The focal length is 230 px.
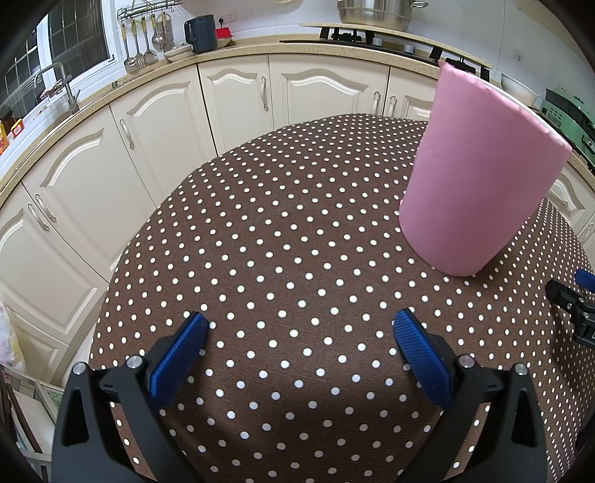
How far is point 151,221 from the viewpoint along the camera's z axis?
15.2 cm

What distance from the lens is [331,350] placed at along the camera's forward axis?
10.1 centimetres

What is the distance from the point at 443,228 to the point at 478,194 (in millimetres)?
32

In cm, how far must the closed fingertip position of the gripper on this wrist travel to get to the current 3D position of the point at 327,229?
5.2

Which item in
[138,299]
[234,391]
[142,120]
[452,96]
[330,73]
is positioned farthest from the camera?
[142,120]

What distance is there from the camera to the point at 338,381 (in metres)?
0.09

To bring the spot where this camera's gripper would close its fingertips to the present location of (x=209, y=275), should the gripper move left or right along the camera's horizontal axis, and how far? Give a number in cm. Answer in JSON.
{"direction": "left", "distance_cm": 5.2}

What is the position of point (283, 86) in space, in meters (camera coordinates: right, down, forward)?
(-0.055, -0.546, 0.626)

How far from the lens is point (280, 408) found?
0.277ft

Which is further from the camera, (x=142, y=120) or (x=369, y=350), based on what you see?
(x=142, y=120)

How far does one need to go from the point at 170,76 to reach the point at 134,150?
340 mm

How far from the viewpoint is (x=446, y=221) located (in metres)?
0.10

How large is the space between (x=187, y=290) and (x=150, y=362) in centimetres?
5.9

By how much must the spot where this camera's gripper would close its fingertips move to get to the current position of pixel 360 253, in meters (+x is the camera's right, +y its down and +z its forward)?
(0.037, -0.032, 0.003)

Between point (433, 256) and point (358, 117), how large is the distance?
0.22 metres

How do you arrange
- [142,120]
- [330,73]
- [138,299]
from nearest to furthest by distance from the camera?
[138,299] → [330,73] → [142,120]

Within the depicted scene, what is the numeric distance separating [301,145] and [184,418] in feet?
0.76

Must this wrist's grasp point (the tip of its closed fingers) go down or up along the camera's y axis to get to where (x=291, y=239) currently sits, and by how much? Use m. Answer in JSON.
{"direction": "up", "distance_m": 0.041}

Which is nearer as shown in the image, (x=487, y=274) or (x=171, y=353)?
(x=171, y=353)

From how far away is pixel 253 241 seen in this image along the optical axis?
139mm

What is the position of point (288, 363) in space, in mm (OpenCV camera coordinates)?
(-5, 54, 97)

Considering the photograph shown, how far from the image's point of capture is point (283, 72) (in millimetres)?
581

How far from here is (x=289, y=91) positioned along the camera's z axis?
0.63 m

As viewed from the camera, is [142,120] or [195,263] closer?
[195,263]

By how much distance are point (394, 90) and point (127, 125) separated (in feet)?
2.97

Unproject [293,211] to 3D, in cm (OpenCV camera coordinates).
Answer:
(-0.4, -2.5, 15.3)

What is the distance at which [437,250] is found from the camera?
0.388 ft
